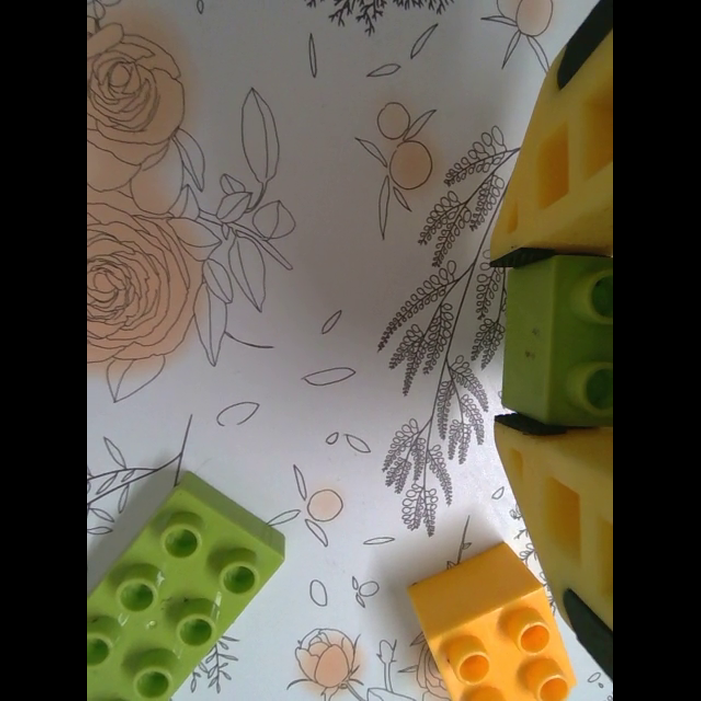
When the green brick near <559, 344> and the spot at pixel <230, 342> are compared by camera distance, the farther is the spot at pixel <230, 342>.
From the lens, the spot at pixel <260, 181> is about 100 millimetres away.
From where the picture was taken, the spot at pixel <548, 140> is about 68 millimetres away.
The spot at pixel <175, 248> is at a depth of 100 millimetres.
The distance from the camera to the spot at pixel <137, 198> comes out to 97 millimetres.
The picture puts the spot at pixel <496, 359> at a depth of 114 millimetres.
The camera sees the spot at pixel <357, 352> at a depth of 109 millimetres.
